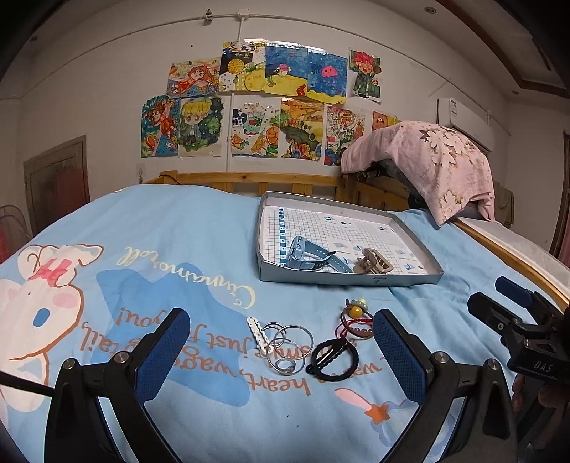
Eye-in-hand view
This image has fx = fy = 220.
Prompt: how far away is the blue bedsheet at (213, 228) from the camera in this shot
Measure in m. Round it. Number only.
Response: 0.36

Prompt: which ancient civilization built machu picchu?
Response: the inca

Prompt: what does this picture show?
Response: it shows robot grippers over a blue cartoon bedsheet with some bands and a grey tray on it, in a room with colorful drawings on the wall.

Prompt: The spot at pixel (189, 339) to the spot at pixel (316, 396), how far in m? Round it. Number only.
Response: 0.13

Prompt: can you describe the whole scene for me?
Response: a bed with a blue cartoon-print sheet fills most of the view, with a few hair ties or bracelet-like bands lying on it and a shallow grey tray behind them holding a couple of items. colorful drawings are stuck on the white wall above the headboard, and a pink patterned cloth is draped at the back right. dark gripper fingers show at the bottom, and another black gripper is on the right.

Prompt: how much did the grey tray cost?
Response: i can't tell its price from a photo.

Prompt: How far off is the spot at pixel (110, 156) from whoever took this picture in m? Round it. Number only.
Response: 0.97

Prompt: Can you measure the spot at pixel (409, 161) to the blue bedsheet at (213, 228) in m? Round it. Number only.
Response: 0.69

